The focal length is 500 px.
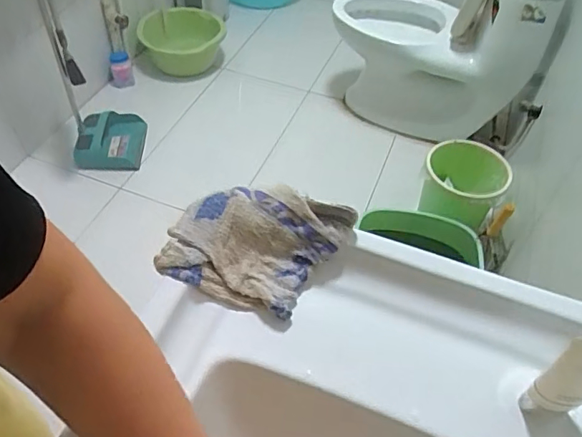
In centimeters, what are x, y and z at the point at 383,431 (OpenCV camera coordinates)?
(7.9, 18.4, 43.9)

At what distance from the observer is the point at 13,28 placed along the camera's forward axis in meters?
1.431

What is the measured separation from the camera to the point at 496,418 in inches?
16.95

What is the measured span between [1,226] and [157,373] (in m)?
0.139

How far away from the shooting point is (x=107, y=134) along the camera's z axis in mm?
1830

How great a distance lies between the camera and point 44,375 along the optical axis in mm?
295

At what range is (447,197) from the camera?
58.12 inches

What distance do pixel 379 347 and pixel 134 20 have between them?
1.958m

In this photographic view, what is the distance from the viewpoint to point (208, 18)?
215.8 cm

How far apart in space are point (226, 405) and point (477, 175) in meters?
1.288

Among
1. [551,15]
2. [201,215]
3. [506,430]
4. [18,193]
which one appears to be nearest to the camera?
[18,193]

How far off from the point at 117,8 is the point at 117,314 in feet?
6.073

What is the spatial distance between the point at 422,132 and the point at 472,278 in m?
1.542

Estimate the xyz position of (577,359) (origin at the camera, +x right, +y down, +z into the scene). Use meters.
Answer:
(0.204, 0.100, 0.371)

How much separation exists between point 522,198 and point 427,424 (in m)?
1.063

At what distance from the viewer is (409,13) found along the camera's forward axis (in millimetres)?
1758

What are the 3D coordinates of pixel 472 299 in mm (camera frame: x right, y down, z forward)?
(171, 77, 487)

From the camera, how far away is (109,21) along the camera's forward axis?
1.865m

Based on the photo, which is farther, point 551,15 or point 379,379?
point 551,15

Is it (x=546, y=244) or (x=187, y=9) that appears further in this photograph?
(x=187, y=9)

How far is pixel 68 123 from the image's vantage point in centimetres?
177.1

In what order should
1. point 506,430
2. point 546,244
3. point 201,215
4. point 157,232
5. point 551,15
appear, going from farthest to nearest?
point 157,232, point 551,15, point 546,244, point 201,215, point 506,430
